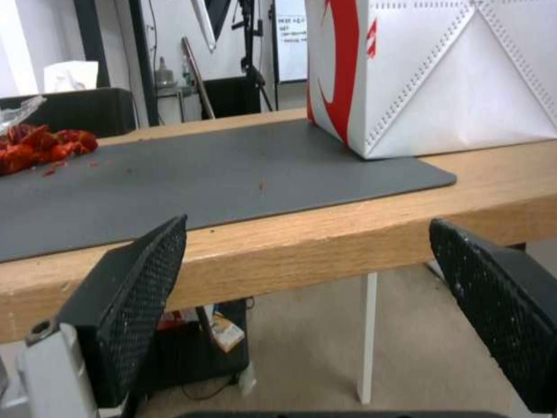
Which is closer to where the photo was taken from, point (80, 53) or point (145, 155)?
Point (145, 155)

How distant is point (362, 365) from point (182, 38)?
2.433 metres

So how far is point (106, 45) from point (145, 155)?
0.692 metres

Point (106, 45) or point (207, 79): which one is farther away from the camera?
Point (207, 79)

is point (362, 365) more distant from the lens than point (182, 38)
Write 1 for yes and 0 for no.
0

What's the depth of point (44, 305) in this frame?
0.141 metres

